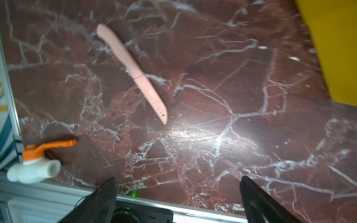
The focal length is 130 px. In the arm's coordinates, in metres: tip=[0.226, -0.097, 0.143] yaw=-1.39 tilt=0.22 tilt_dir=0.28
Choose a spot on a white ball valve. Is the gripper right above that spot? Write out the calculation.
White ball valve: at (34, 163)
Going straight down, the gripper lands at: (179, 121)
Gap right in the image ≈ -0.268 m
Gap up in the image ≈ -0.070 m
Image right, in the arm's axes = (cos(yaw), sin(yaw)) = (cos(-1.39), sin(-1.39)) = (0.180, -0.984)
Image up, in the arm's axes = (-sin(yaw), cos(yaw)) = (0.984, 0.180)
Move = gap right · image right + gap up · image up = -0.268 · (0.180, -0.984) + (-0.070) · (0.984, 0.180) = (-0.117, 0.251) m
Goal = tip + move = (0.226, -0.097) + (-0.117, 0.251) = (0.109, 0.154) m
Distance to move = √((-0.117)² + 0.251²) = 0.277 m
Lined up (within 0.02 m)? 0.277 ≥ 0.02, so no
